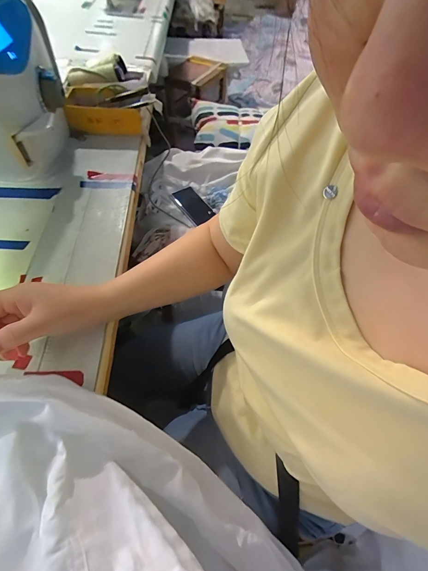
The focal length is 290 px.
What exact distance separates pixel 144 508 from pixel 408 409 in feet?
0.76

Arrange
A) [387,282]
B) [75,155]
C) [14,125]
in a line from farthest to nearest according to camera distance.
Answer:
[75,155] → [14,125] → [387,282]

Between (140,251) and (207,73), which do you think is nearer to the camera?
(140,251)

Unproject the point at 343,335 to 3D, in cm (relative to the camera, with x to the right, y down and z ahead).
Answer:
(9.8, 3.8, 22.1)

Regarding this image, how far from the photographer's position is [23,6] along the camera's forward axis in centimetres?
47.1

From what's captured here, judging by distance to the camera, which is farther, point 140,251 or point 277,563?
point 140,251

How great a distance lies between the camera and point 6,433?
9.83 inches

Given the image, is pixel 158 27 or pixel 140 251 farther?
pixel 158 27

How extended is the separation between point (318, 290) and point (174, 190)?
0.76 meters

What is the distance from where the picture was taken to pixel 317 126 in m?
0.21

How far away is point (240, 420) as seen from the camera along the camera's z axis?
38.1 centimetres

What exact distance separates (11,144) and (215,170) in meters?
0.58

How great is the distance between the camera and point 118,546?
0.23 metres

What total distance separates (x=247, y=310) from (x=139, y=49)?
4.983 ft

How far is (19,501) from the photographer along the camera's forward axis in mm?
229

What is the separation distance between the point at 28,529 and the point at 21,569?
0.02 metres

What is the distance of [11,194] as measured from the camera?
51.4 centimetres

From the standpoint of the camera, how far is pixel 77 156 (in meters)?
0.58

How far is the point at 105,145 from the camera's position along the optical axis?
0.61 metres

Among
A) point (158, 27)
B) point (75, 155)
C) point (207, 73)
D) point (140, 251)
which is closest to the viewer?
point (75, 155)

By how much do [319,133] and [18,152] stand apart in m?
0.49

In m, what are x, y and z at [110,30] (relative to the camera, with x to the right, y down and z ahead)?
(-0.403, -0.993, 1.169)

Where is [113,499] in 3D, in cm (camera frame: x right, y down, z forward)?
(-8.8, 18.8, 25.6)
